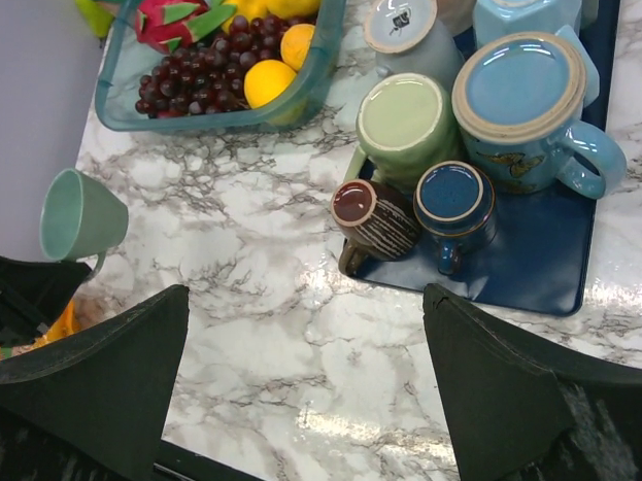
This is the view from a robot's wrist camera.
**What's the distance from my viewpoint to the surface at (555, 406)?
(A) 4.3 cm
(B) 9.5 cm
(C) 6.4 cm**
(C) 6.4 cm

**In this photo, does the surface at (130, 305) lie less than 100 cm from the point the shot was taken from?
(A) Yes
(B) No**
(A) Yes

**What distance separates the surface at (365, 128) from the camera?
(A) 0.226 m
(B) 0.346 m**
(B) 0.346 m

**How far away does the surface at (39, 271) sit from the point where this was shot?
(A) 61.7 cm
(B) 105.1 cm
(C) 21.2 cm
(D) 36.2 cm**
(D) 36.2 cm

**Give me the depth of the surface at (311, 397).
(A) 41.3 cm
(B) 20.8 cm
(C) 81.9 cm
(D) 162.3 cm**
(A) 41.3 cm

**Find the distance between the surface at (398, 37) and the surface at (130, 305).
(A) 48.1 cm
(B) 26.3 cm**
(A) 48.1 cm

